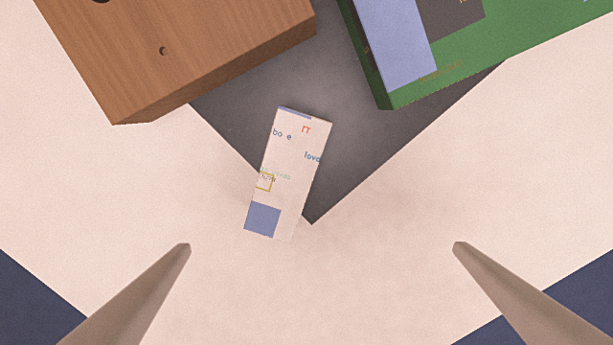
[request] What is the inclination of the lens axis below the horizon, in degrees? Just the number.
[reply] 75
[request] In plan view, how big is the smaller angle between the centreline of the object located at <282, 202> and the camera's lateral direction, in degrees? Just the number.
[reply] 72
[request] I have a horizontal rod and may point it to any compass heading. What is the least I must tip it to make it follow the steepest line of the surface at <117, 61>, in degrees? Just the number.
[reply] 0
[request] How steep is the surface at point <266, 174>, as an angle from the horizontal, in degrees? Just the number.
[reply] 0
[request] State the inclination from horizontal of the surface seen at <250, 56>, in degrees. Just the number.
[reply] 89
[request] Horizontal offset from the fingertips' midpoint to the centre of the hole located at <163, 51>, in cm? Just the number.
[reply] 13.2
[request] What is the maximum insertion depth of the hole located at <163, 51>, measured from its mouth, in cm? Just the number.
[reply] 0.3
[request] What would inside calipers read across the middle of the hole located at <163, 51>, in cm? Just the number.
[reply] 0.5
